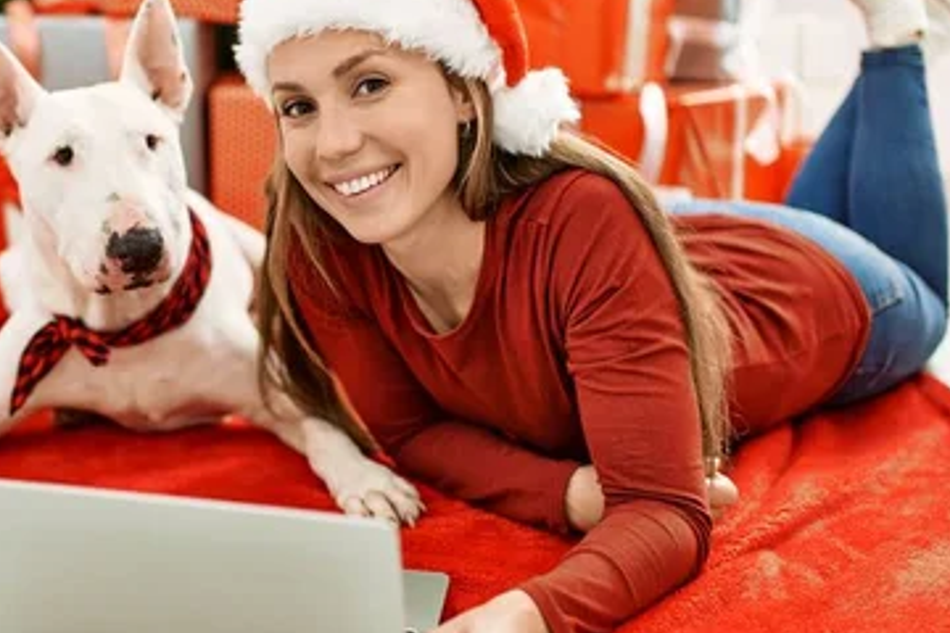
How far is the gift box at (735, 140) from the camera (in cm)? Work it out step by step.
Endpoints: (668, 139), (811, 139)
True span ≈ 25.1 cm
Span in the image = 811 - 668 = 143 px
Focal length ≈ 1470 px
Depth = focal length × true span / span in the image = 1470 × 25.1 / 143 = 258.0 cm
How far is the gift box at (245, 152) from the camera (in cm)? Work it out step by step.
Endpoints: (242, 81), (240, 219)
True span ≈ 22.9 cm
Span in the image = √((242 - 240)² + (219 - 81)²) = 138 px
Depth = focal length × true span / span in the image = 1470 × 22.9 / 138 = 243.9 cm
